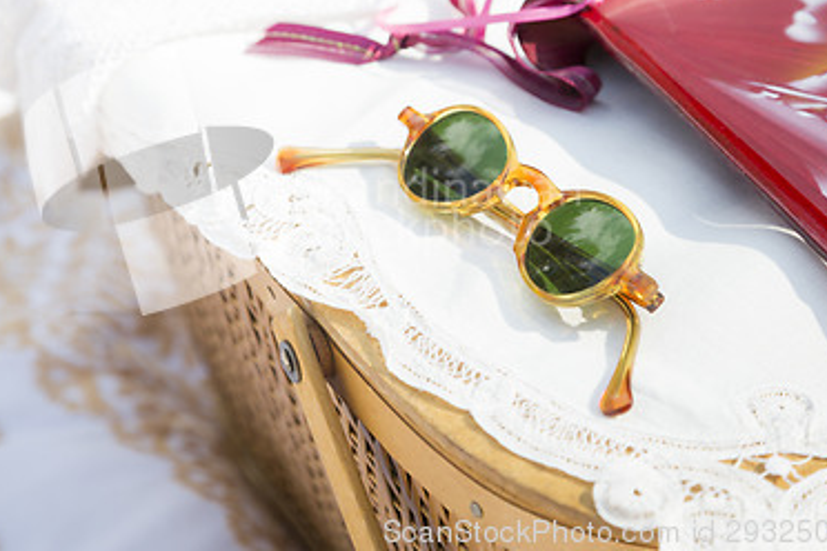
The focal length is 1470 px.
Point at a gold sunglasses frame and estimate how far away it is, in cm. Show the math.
Location: (516, 225)
Endpoints: (281, 149), (654, 309)
Size in the image = sqrt((654 - 281)^2 + (309 - 149)^2) = 406 px
Actual size: about 17.7 cm
Distance from the camera = focal length * actual size / size in the image = 1470 * 17.7 / 406 = 64.1 cm
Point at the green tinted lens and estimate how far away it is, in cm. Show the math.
Location: (579, 245)
Endpoints: (527, 274), (628, 218)
Size in the image = sqrt((628 - 527)^2 + (274 - 218)^2) = 115 px
Actual size: about 4.9 cm
Distance from the camera = focal length * actual size / size in the image = 1470 * 4.9 / 115 = 62.6 cm
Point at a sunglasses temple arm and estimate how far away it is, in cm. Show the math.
Location: (327, 156)
Endpoints: (276, 158), (399, 152)
Size in the image = sqrt((399 - 276)^2 + (158 - 152)^2) = 123 px
Actual size: about 5.8 cm
Distance from the camera = focal length * actual size / size in the image = 1470 * 5.8 / 123 = 69.3 cm
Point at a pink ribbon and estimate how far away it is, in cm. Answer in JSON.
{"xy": [474, 16], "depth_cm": 75.2}
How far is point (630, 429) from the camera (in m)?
0.58
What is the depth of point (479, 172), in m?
0.66
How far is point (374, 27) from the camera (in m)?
0.79
